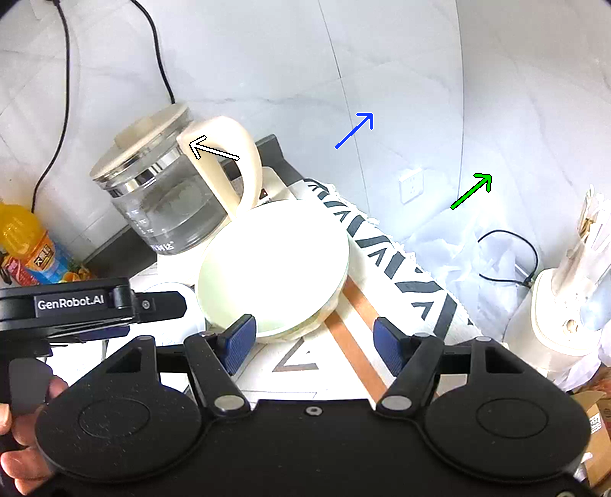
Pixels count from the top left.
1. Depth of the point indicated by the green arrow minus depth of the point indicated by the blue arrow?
173 mm
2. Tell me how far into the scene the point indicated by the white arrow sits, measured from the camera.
263 mm
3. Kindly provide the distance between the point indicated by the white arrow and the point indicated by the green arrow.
824 mm
